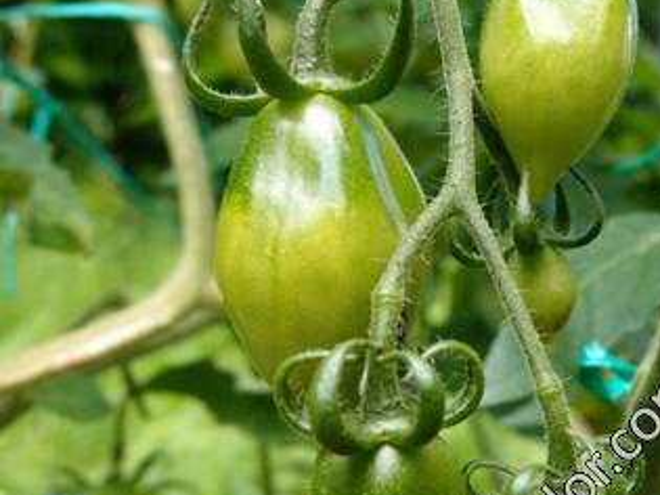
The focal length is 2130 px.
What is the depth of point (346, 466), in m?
0.31
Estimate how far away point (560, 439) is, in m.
0.31
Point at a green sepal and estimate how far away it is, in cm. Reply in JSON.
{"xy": [258, 40], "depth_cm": 31.3}
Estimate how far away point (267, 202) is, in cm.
32.1
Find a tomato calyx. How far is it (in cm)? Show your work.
Location: (281, 76)
Edge pixels: (183, 61), (409, 53)
Size in pixels = sqrt((409 - 183)**2 + (61 - 53)**2) = 226 px
Actual size ~ 3.4 cm
Distance = focal length * actual size / size in pixels = 2130 * 3.4 / 226 = 32.0 cm
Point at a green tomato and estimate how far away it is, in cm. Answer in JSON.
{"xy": [556, 45], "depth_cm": 32.5}
